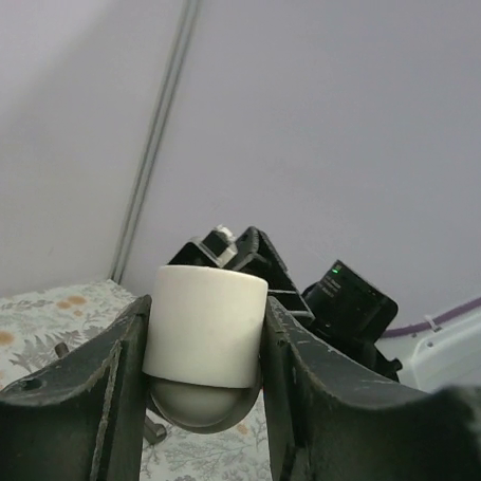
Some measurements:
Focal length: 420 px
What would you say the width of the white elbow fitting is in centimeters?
3.3 cm
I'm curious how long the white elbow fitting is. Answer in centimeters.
5.0 cm
